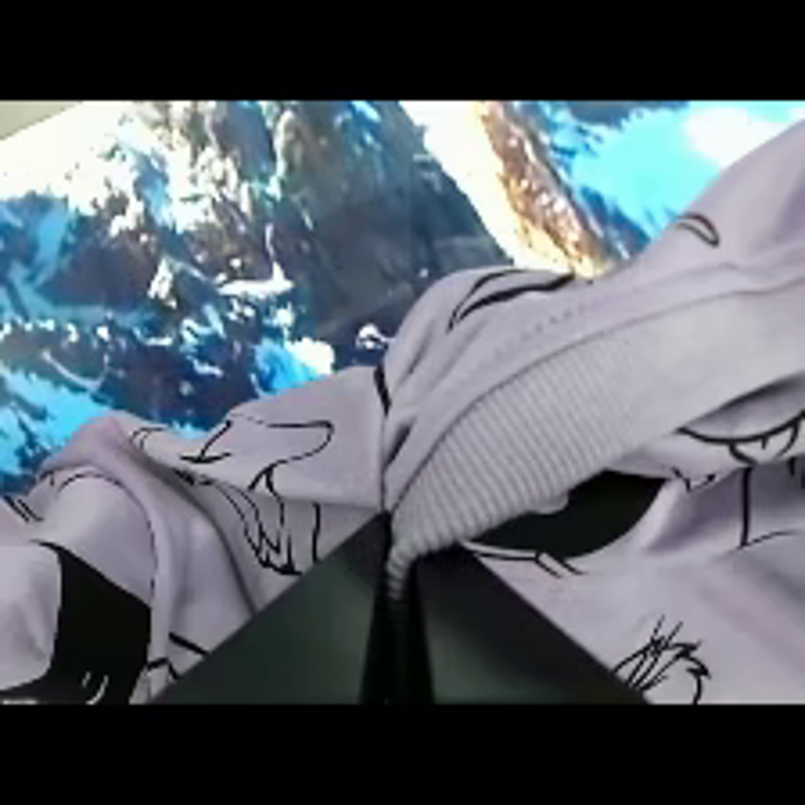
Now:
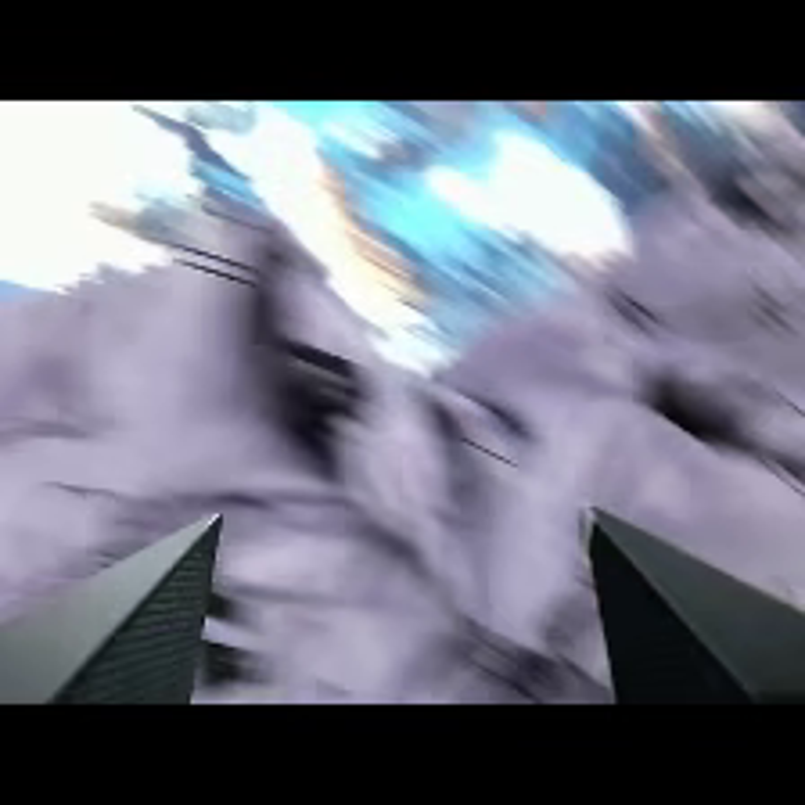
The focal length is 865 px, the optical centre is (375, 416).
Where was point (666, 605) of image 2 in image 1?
on the gripper
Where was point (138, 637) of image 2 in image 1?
on the gripper
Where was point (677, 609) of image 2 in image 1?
on the gripper
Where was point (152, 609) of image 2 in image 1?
on the gripper
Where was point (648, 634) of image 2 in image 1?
on the gripper
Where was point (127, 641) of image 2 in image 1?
on the gripper
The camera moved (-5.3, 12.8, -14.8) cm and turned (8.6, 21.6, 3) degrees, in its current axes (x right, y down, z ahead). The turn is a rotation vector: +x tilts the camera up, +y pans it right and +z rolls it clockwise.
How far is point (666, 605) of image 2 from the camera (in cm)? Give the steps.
Same point in image 1: it moves with the camera, so can't triangulate
Depth by eye: about 9.3 cm
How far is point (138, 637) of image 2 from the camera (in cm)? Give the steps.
Same point in image 1: it moves with the camera, so can't triangulate
Depth by eye: about 9.2 cm
